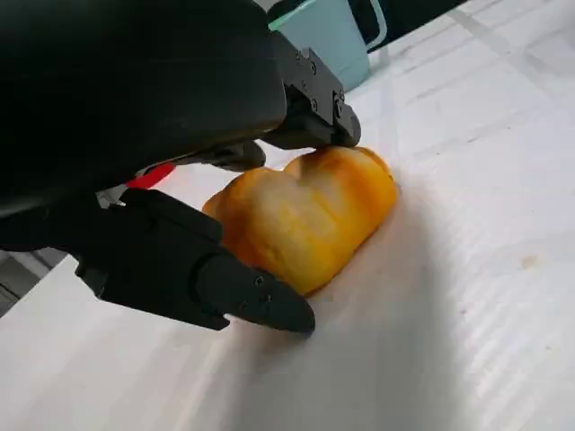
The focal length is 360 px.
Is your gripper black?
Yes, your gripper is black.
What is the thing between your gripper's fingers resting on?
A white surface
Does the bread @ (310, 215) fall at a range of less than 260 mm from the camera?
yes
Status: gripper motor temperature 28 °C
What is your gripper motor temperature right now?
The gripper motor temperature is 28 °C.
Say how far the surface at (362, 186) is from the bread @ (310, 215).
24 mm
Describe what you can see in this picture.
A black robotic gripper is closing around a golden-brown bread roll on a white surface, with a pale green cup-like object with a handle and something red in the background.
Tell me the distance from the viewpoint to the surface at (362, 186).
141 mm
